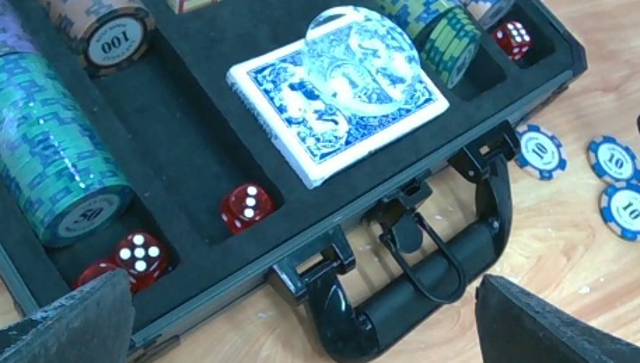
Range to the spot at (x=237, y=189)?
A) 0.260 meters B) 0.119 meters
A) 0.260 meters
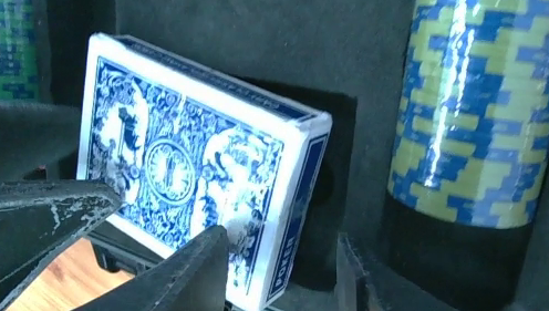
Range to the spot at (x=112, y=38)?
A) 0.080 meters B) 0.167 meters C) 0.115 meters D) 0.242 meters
B) 0.167 meters
